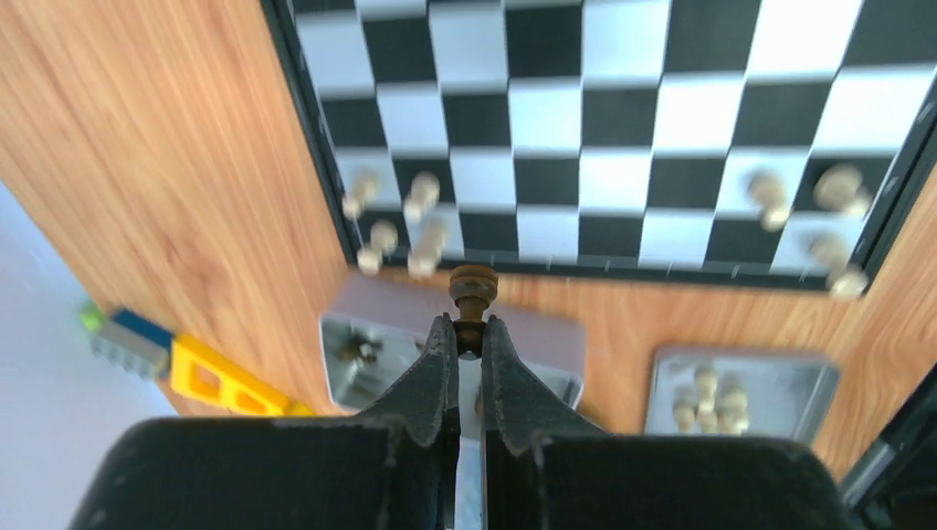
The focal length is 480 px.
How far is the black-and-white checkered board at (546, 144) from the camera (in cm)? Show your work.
True span: about 28.8 cm
Endpoints: (327, 144), (904, 144)
Span in pixels = 904 - 327 = 577 px
Depth = focal length * true span / span in pixels = 480 * 28.8 / 577 = 24.0 cm
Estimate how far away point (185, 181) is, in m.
0.350
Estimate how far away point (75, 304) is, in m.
0.482
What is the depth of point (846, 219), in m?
0.239
